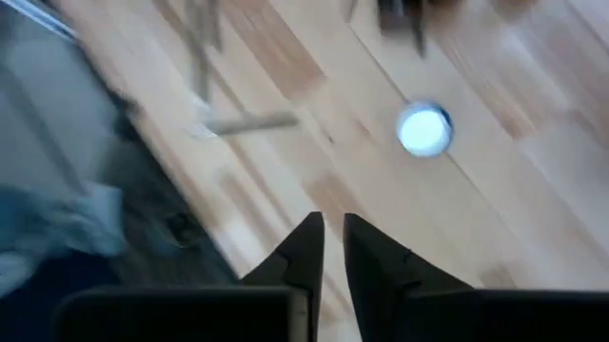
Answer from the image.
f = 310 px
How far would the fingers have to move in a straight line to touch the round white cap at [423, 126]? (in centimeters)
9.8 centimeters.
